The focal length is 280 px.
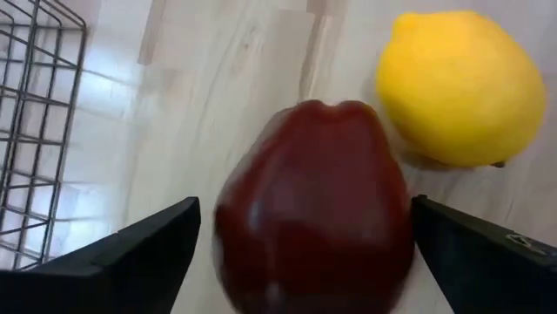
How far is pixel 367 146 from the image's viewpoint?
0.334 feet

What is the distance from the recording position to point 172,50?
0.183 m

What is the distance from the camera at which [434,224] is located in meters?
0.091

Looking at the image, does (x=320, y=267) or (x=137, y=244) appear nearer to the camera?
(x=137, y=244)

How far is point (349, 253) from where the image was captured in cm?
9.0

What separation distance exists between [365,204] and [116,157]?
171mm

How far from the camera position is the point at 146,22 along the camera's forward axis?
0.624ft

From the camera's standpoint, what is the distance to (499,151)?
103 millimetres

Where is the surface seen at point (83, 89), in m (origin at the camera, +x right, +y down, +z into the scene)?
(-0.143, -0.051, 0.202)

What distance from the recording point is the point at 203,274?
169 mm

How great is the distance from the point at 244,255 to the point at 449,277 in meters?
0.064

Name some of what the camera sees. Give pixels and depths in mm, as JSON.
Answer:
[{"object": "dark red apple", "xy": [314, 205], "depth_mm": 92}]

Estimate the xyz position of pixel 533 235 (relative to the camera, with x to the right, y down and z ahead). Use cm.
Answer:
(11.4, 3.4, 12.7)

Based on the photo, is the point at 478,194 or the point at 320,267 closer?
the point at 320,267

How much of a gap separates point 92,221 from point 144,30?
13.6cm

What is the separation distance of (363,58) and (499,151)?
0.079 m

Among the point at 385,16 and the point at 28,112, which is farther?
the point at 28,112

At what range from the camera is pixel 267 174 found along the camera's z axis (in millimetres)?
97
